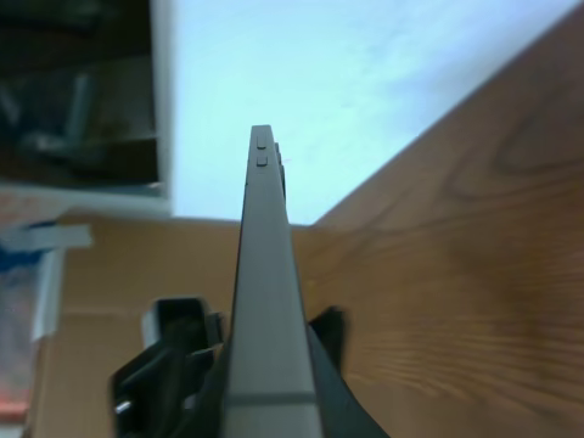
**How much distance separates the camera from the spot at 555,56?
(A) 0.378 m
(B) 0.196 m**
(A)

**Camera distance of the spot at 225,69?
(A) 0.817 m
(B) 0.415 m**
(B)

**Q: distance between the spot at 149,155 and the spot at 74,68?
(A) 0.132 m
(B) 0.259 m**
(B)

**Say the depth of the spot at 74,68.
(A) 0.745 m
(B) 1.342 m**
(A)

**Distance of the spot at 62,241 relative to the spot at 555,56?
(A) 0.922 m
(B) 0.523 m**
(A)

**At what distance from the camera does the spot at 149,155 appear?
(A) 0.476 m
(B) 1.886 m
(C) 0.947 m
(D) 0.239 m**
(C)

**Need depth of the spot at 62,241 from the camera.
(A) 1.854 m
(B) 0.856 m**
(B)

